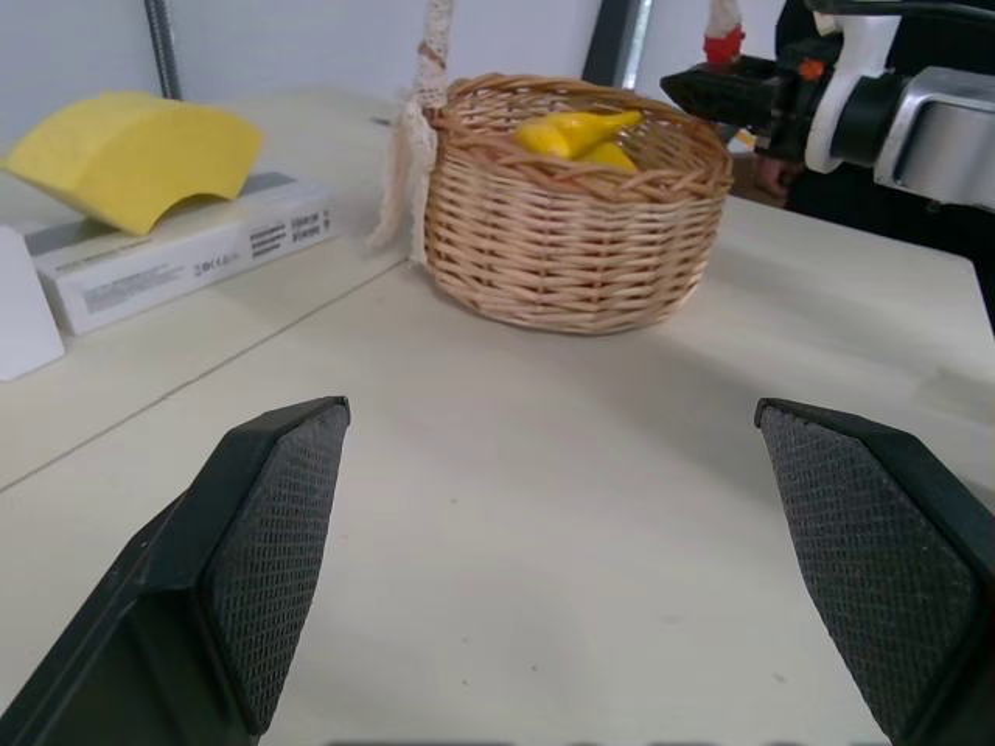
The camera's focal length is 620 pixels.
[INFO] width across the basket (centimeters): 17.7
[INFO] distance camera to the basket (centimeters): 32.7
